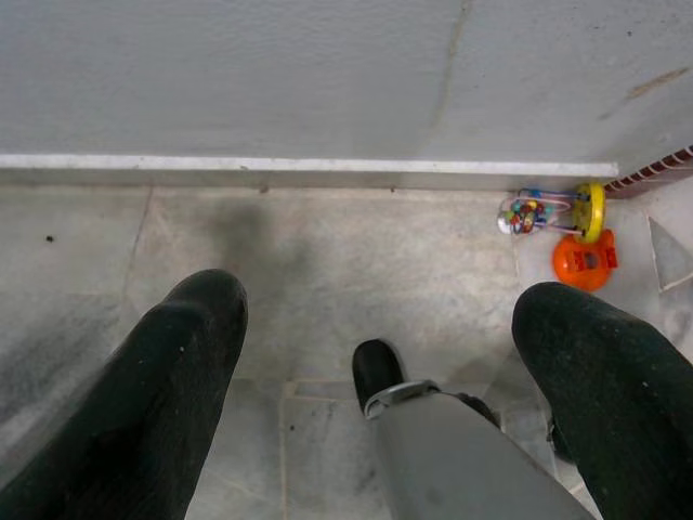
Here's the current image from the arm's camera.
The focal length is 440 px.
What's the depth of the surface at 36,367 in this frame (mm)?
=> Approx. 685 mm.
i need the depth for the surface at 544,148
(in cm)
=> Approx. 53.5 cm.
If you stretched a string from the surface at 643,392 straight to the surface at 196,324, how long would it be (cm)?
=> Approx. 7.0 cm.
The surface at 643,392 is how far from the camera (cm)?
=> Approx. 6.4 cm.
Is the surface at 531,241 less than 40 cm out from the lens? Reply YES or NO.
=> NO.
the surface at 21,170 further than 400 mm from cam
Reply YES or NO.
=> YES.
